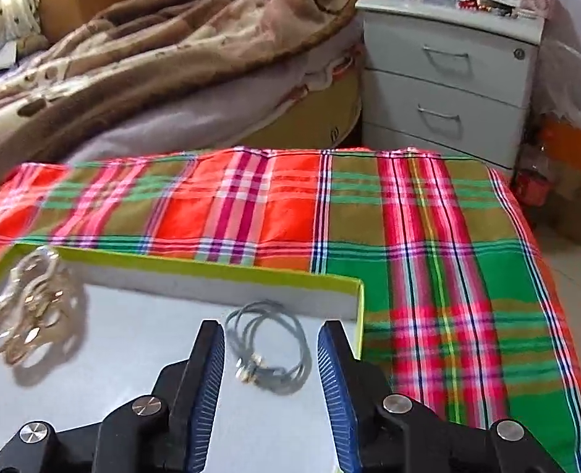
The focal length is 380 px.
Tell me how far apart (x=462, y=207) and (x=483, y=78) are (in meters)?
0.52

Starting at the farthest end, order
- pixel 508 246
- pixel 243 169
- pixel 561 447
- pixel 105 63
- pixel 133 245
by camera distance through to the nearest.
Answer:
pixel 105 63
pixel 243 169
pixel 133 245
pixel 508 246
pixel 561 447

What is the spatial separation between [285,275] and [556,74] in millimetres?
960

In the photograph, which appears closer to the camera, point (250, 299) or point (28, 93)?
point (250, 299)

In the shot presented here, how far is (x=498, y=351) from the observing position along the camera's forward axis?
0.19 metres

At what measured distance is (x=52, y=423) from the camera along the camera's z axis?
17.5 centimetres

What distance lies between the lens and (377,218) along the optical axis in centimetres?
28.8

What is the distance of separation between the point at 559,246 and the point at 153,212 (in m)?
1.05

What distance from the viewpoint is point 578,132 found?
2.412 feet

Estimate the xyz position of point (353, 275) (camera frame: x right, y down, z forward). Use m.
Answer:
(0.042, 0.026, 0.253)

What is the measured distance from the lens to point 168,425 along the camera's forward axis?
0.07 meters

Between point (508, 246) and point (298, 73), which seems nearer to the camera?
point (508, 246)

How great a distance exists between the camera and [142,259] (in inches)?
9.21

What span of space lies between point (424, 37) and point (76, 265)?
2.447ft

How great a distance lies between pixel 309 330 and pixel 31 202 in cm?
33.4

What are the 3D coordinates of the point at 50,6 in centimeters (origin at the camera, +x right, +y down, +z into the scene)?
(-139.7, -137.3, 161.4)

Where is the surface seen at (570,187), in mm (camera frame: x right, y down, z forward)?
(752, -128, 810)

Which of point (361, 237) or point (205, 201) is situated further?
point (205, 201)

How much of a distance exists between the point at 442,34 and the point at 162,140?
22.62 inches

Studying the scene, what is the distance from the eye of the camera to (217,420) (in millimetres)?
181

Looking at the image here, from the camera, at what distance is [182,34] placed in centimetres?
93.8

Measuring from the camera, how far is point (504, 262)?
0.24m

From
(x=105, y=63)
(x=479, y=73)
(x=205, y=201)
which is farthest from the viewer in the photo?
(x=105, y=63)
